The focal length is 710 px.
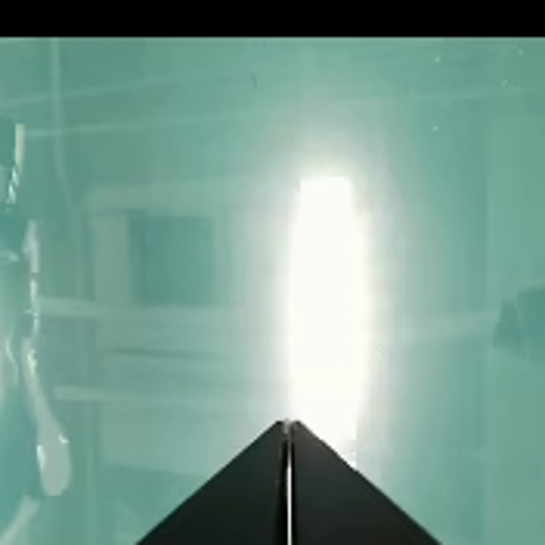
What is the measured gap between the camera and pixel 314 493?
130mm

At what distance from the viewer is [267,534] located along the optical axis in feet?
0.357

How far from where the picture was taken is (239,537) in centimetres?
10.6

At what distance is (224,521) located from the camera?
0.367 ft

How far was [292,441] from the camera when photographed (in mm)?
155

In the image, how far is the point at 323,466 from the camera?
0.455 feet
